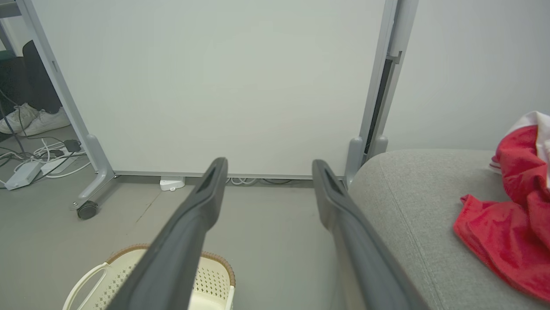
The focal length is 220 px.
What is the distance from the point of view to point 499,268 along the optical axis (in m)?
0.196

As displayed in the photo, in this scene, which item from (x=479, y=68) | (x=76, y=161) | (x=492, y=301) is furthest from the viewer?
(x=76, y=161)

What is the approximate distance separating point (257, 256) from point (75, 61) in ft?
2.608

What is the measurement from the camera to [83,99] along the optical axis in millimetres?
676

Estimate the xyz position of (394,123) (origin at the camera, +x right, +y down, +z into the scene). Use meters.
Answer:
(0.370, -0.098, 0.663)

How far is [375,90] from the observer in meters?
0.609

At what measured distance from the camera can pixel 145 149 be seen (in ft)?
2.524

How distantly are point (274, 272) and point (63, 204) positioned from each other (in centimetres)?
85.0

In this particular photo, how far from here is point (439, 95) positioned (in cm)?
60.6

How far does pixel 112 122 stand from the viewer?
0.715 m

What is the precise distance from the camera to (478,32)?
0.510 metres

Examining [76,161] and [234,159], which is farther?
[76,161]

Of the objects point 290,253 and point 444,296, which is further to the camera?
point 290,253

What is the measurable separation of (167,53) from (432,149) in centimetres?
69.6

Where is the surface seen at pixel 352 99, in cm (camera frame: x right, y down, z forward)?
(22.6, -16.2, 62.7)

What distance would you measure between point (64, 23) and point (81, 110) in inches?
10.65

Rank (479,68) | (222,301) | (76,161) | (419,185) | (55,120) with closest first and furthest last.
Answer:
(419,185), (222,301), (479,68), (76,161), (55,120)

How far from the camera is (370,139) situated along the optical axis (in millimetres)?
719

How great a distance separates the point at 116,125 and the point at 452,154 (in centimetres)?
94.8

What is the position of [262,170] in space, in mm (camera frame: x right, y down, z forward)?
(-45, 57, 788)

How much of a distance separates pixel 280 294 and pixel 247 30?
26.33 inches

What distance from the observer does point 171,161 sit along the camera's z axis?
31.07 inches
